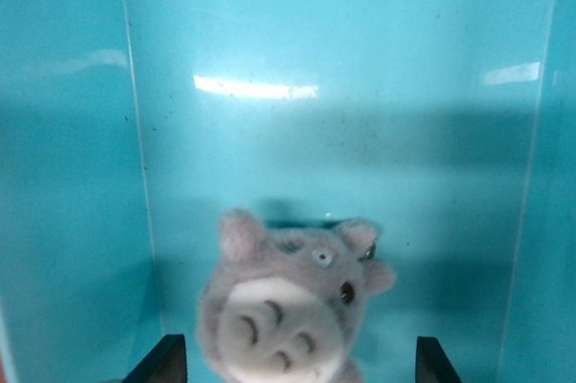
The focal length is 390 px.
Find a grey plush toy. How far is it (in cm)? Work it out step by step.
Location: (287, 313)
Edge pixels: (199, 305), (361, 320)
Span in pixels = sqrt((361 - 199)^2 + (320 - 305)^2) = 163 px
Real span: about 7.7 cm
Depth = focal length * real span / span in pixels = 390 * 7.7 / 163 = 18.4 cm
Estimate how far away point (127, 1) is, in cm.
20.1
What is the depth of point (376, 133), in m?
0.215
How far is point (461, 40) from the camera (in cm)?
20.0
